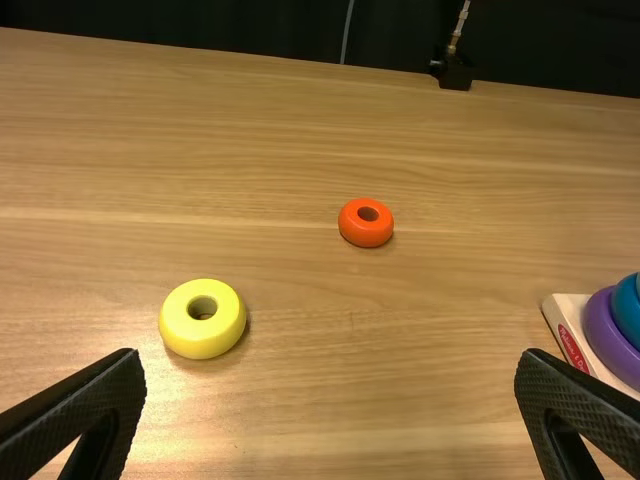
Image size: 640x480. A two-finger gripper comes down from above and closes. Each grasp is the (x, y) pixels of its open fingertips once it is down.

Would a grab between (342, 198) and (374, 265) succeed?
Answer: Yes

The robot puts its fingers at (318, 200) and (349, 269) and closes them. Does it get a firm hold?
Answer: No

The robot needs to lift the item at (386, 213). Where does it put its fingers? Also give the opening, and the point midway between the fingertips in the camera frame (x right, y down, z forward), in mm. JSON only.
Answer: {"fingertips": [[325, 218], [403, 240]], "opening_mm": 64, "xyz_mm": [32, -7, 311]}

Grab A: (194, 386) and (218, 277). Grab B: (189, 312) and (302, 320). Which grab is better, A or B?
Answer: A

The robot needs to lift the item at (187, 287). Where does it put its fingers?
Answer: [[140, 337], [263, 315]]

